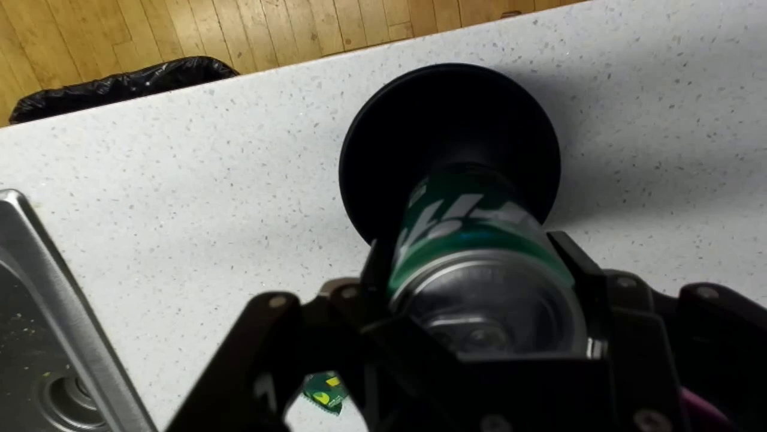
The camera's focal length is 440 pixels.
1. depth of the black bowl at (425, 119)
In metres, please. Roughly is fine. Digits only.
0.26
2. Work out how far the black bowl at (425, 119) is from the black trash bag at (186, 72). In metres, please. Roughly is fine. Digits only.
0.53
